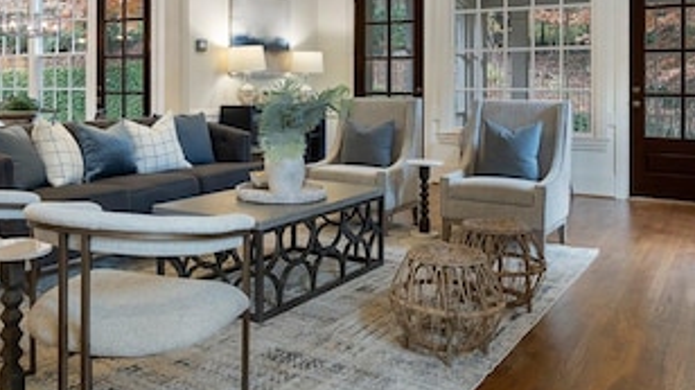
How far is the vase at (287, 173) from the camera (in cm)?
362.7
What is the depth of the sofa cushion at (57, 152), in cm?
424.6
